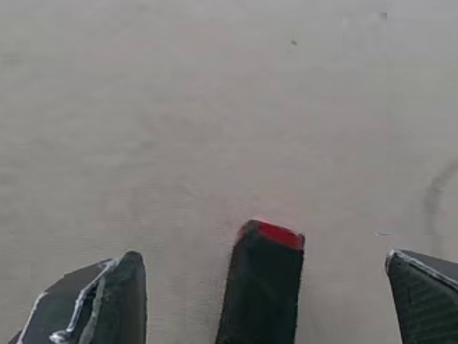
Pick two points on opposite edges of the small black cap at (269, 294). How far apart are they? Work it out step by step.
Physical size ≈ 1.6 cm
Endpoints: (226, 287), (298, 300)
Size in pixels = √((298 - 226)² + (300 - 287)²) = 73 px
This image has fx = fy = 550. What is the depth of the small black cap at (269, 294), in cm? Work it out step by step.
Depth = focal length · physical size / size in pixels = 550 · 1.6 / 73 = 12.1 cm
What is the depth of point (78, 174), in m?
0.129
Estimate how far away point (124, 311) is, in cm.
8.0
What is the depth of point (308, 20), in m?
0.169
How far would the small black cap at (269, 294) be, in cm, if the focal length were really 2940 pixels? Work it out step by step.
Depth = focal length · physical size / size in pixels = 2940 · 1.6 / 73 = 64.4 cm
